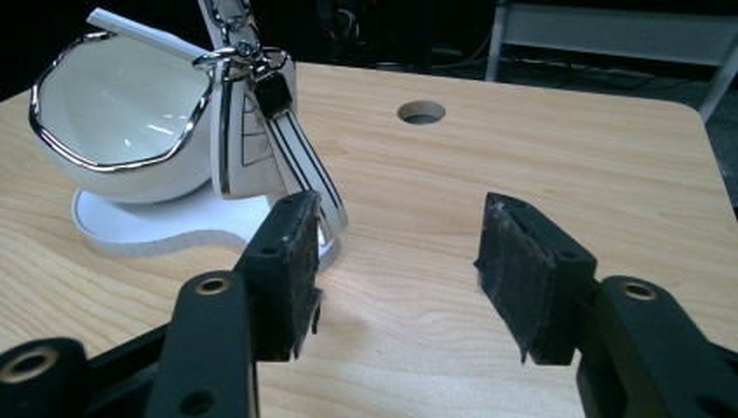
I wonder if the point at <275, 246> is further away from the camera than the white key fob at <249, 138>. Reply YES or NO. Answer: NO.
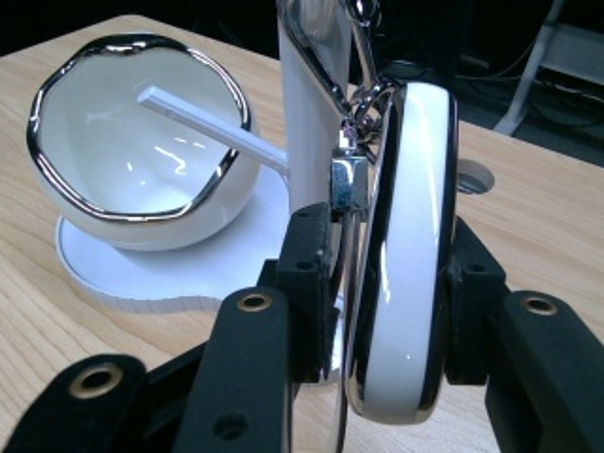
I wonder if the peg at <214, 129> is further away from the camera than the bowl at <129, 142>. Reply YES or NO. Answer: NO.
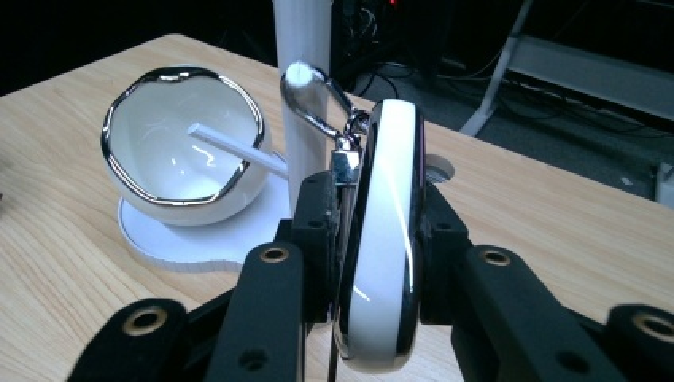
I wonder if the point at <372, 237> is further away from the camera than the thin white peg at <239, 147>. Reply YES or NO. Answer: NO.
